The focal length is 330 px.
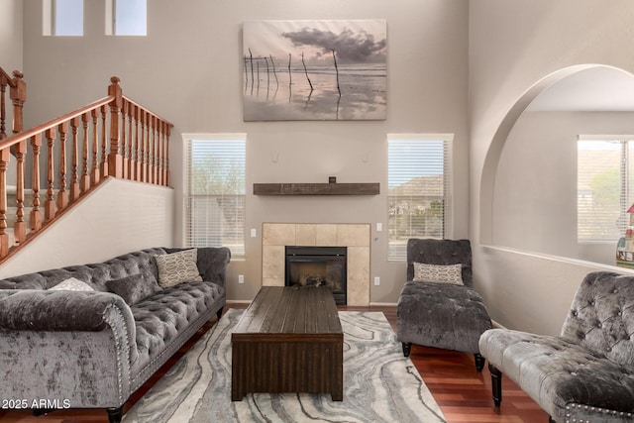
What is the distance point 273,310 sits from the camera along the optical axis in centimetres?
283

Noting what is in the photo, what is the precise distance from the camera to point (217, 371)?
270cm

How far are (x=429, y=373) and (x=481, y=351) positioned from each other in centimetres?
57

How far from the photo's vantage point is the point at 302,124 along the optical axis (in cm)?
483

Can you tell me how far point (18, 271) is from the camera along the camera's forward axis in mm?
2432

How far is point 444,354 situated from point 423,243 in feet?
4.77

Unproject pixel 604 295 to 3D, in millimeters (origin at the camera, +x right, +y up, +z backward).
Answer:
(1832, -536, -2109)

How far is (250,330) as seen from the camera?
2346mm

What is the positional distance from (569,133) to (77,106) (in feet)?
23.9

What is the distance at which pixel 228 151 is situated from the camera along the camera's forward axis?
490 cm

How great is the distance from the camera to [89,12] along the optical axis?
4816mm

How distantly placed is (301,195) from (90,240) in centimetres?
258

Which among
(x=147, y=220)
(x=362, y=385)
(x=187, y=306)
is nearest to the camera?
(x=362, y=385)

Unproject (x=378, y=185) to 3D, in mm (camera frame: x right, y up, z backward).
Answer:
(850, 354, -4551)

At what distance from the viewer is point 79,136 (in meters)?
4.90

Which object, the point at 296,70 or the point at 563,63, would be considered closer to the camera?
the point at 563,63

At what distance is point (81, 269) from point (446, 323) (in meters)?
3.11

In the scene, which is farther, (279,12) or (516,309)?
(279,12)

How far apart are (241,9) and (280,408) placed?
5.05 m

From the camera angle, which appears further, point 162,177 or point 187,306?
point 162,177

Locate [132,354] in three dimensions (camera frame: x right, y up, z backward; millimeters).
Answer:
(-1120, -864, -2008)

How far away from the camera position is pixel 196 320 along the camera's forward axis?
3.15m

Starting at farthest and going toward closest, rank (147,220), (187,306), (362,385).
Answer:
(147,220)
(187,306)
(362,385)
